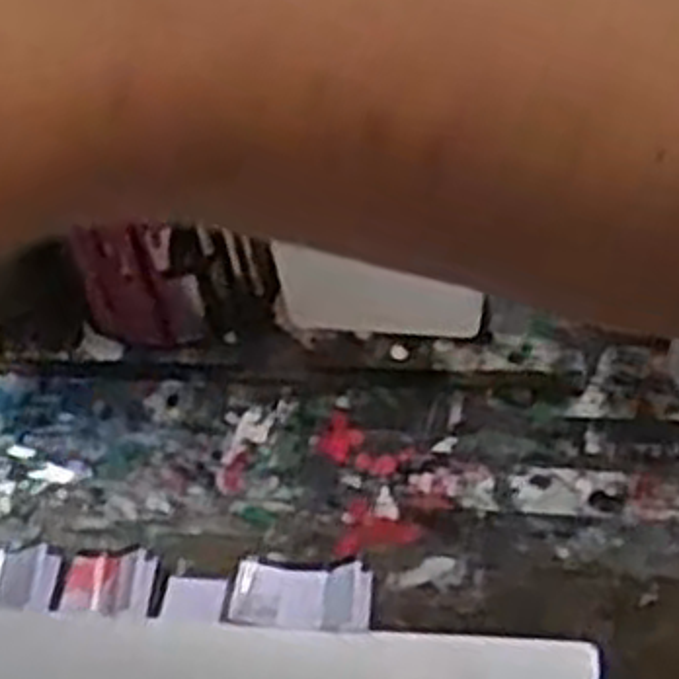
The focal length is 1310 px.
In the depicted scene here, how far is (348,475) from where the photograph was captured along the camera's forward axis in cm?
61.7

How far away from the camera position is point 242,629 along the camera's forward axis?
0.58 metres

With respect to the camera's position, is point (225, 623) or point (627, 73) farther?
point (225, 623)

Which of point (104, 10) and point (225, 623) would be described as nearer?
point (104, 10)

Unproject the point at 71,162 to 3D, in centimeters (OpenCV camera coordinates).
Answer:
(-3.2, -2.1, 16.0)

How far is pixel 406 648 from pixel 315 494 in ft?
0.28

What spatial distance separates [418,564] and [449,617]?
0.095 feet

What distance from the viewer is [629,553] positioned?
1.890 ft

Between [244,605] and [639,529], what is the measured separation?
176 mm

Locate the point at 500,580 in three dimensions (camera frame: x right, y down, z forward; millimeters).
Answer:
(71, 105, 577)

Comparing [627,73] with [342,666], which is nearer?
[627,73]

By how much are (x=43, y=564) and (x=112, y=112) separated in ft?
1.58

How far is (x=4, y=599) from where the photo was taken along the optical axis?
60.7 centimetres

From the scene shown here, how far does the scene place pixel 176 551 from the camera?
60.9cm

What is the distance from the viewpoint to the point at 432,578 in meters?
0.58

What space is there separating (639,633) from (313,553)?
0.15 m

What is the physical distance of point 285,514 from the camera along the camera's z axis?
61.1 centimetres

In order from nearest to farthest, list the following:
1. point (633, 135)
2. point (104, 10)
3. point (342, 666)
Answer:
point (104, 10)
point (633, 135)
point (342, 666)

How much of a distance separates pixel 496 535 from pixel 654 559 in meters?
0.07

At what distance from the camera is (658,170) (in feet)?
0.80

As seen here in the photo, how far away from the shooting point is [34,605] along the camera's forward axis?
60.2 cm

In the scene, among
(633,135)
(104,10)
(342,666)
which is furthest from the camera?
(342,666)

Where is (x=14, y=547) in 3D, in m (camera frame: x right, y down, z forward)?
(-0.146, 0.093, 0.621)
